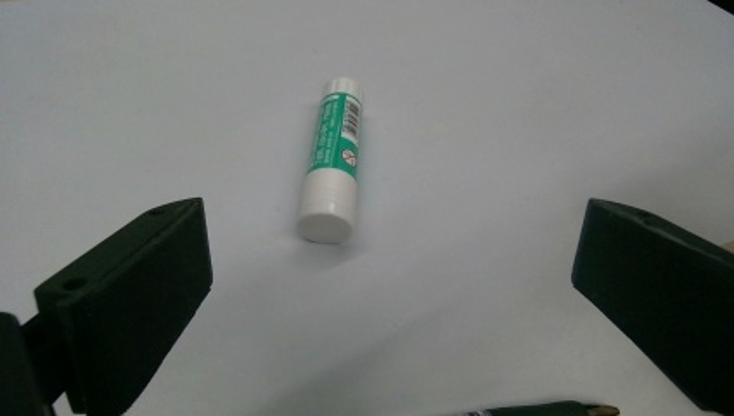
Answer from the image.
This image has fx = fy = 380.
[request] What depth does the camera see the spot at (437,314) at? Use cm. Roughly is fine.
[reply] ~17cm
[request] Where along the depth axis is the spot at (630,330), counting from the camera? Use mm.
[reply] ~79mm
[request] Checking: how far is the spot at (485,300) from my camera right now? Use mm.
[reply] ~174mm
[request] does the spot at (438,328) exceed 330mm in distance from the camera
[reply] no
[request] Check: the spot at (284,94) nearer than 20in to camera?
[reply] yes
